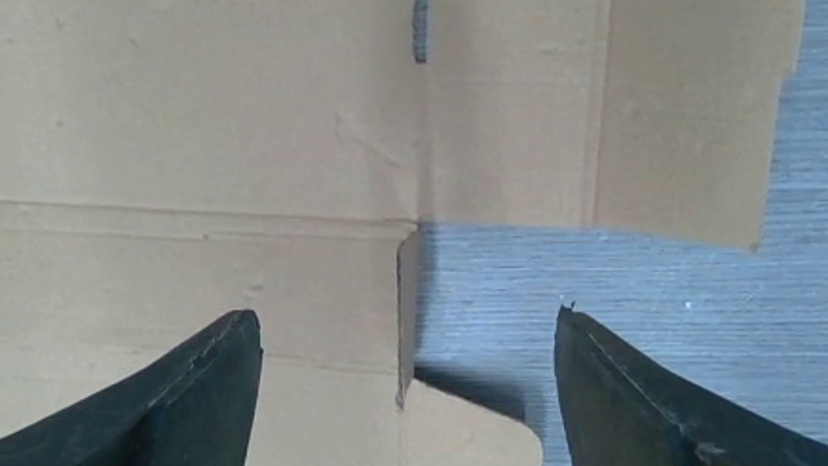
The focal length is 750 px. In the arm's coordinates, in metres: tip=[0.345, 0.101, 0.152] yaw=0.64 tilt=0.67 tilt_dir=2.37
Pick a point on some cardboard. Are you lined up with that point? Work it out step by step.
Cardboard: pixel (128, 105)
Going straight down, the gripper lands at: (451, 203)
Offset right in the picture ≈ -0.125 m
Offset up in the picture ≈ 0.036 m
Picture right, in the arm's axes = (cos(yaw), sin(yaw)) = (cos(0.64), sin(0.64)) = (0.802, 0.597)
Picture up, in the arm's axes = (-sin(yaw), cos(yaw)) = (-0.597, 0.802)
Move = offset right * picture right + offset up * picture up = -0.125 * (0.802, 0.597) + 0.036 * (-0.597, 0.802) = (-0.122, -0.046) m
New position = tip + move = (0.345, 0.101) + (-0.122, -0.046) = (0.223, 0.055) m
Length of the move = sqrt((-0.122)^2 + (-0.046)^2) = 0.130 m
Lined up (within 0.02 m)? 0.130 >= 0.02, so no
